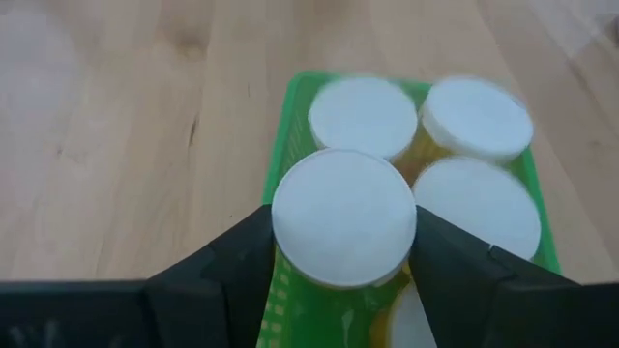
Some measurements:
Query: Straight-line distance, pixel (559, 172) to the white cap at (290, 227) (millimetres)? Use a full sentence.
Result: Measured point to point, pixel (559, 172) and the white cap at (290, 227) are 192 mm apart.
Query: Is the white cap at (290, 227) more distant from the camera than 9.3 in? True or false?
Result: false
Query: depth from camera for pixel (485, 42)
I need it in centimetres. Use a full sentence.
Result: Pixel (485, 42) sits 25.6 cm from the camera.
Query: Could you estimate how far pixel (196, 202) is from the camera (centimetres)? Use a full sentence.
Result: In this image, the depth of pixel (196, 202) is roughly 18.8 cm.
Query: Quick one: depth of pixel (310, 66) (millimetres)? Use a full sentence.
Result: Along the camera's viewing axis, pixel (310, 66) is 243 mm out.
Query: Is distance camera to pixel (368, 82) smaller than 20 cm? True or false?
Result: true
